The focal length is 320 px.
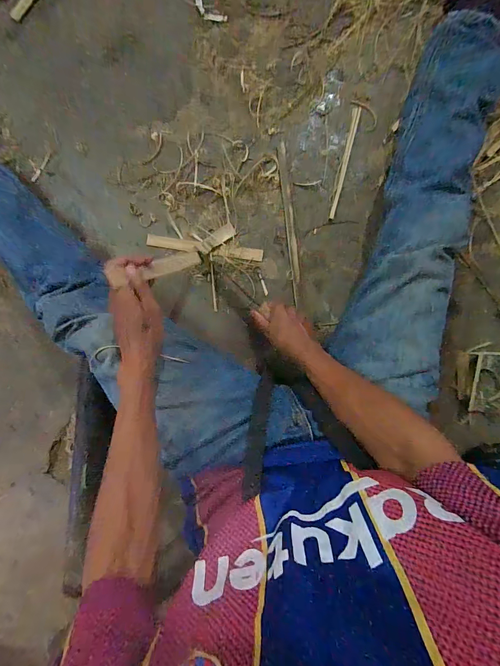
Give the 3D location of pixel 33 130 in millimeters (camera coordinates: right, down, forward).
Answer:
(-448, -419, 666)

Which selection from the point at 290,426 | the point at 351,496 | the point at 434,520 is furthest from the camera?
the point at 290,426

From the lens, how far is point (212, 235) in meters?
0.655

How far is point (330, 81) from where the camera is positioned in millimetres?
635

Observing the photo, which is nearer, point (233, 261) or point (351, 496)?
point (351, 496)

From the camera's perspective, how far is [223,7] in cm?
64.3

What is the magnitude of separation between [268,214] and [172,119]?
0.277 m

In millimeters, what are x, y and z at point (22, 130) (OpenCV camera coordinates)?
(-471, -419, 666)

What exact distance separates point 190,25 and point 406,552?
0.915m

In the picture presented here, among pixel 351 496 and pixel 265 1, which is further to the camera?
pixel 265 1

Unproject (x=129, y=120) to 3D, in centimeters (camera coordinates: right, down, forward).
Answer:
(-24.6, -43.3, 65.3)

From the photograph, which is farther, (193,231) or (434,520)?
(193,231)

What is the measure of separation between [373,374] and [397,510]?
0.227m

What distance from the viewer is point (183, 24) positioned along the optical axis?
0.650m

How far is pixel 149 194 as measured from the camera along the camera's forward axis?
66.4 centimetres

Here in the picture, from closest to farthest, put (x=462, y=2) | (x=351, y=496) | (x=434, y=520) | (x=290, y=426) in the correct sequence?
(x=434, y=520), (x=351, y=496), (x=290, y=426), (x=462, y=2)

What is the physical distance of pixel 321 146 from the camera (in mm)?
641

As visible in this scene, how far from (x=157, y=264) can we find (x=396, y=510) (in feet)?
1.884

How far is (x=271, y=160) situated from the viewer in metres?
0.644

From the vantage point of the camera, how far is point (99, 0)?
65.1 centimetres

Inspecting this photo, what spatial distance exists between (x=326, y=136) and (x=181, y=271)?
0.396 meters

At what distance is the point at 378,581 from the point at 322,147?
0.688m

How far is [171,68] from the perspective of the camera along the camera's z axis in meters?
0.655
